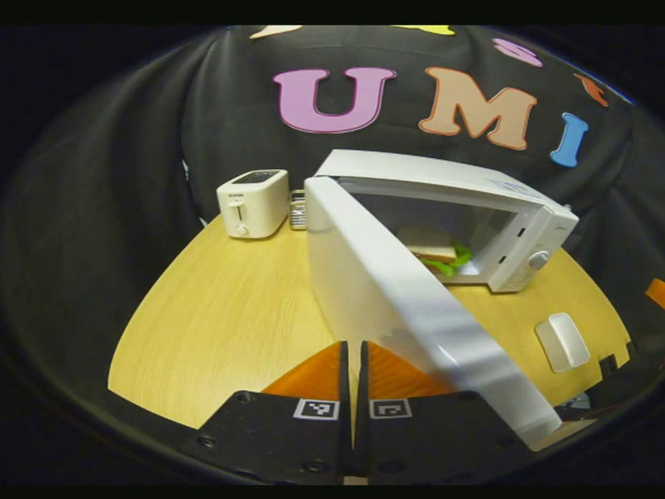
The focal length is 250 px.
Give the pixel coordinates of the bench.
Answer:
(228,322)

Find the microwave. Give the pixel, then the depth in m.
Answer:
(521, 234), 0.282 m

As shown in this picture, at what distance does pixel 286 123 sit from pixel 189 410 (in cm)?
73.0

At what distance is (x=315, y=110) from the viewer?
54.1 centimetres

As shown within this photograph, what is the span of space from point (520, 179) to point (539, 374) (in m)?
0.658

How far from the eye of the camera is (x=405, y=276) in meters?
0.133

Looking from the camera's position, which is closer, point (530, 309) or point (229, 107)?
point (530, 309)

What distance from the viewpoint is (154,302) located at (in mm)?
348

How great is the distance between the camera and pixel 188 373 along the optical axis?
0.804 ft

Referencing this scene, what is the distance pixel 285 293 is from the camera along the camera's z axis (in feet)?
1.314

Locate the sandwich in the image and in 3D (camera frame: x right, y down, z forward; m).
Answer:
[434, 249], at (0.164, 0.000, 0.360)

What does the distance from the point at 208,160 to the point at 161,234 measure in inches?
11.32

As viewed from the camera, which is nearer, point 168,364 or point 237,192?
point 168,364

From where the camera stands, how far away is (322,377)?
0.097 m

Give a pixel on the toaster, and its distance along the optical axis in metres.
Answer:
(252,202), 0.475 metres

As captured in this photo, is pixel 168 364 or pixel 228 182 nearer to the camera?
pixel 168 364

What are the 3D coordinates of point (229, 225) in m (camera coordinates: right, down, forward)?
(-0.236, -0.063, 0.511)

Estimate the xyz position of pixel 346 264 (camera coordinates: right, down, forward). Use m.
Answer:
(0.011, 0.013, 0.178)

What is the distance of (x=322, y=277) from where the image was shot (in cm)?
27.5

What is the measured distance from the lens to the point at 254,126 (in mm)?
579

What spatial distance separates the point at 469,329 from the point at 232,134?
2.438 ft
